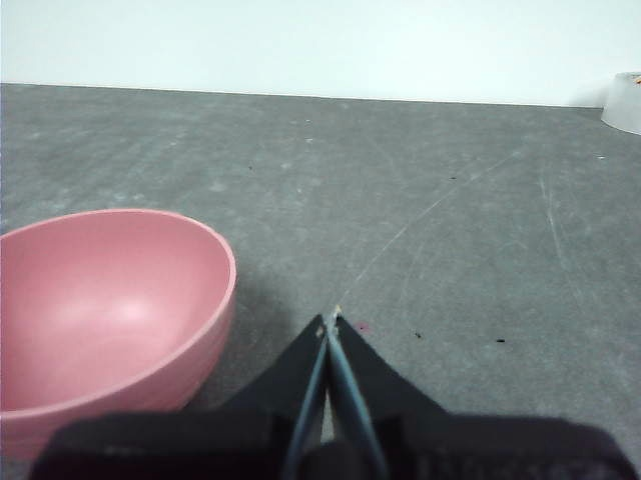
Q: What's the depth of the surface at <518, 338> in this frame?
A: The surface at <518, 338> appears at a camera distance of 297 millimeters.
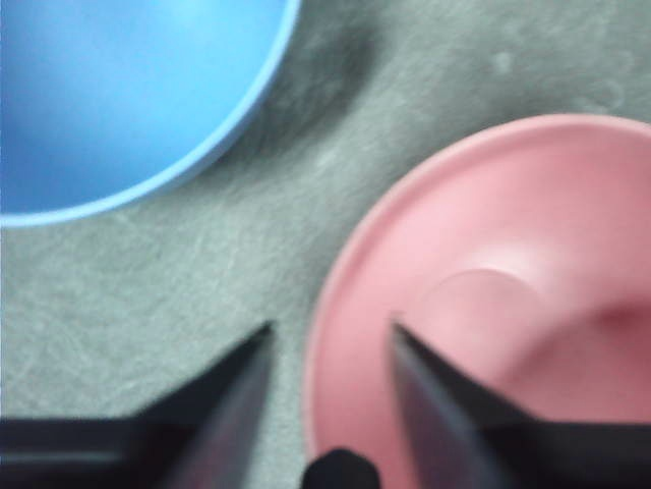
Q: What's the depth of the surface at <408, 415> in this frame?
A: The surface at <408, 415> appears at a camera distance of 113 millimeters.
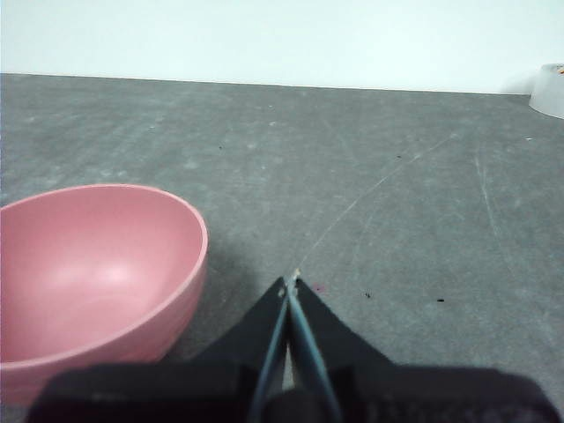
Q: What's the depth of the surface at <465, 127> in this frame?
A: The surface at <465, 127> appears at a camera distance of 588 millimeters.
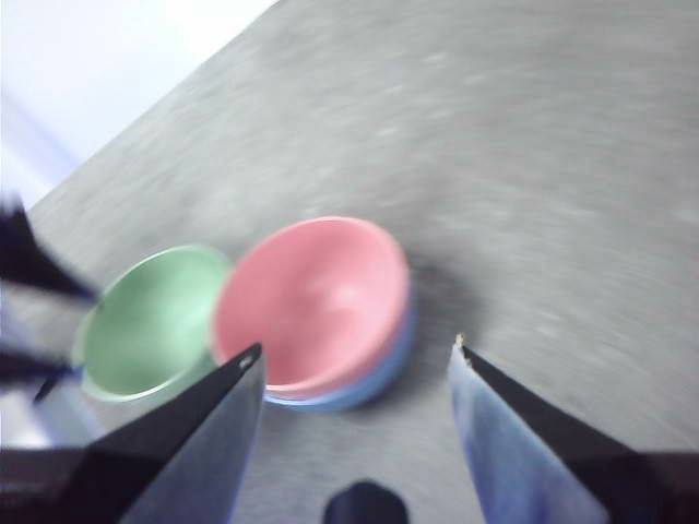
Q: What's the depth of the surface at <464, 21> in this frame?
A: The surface at <464, 21> appears at a camera distance of 670 millimeters.
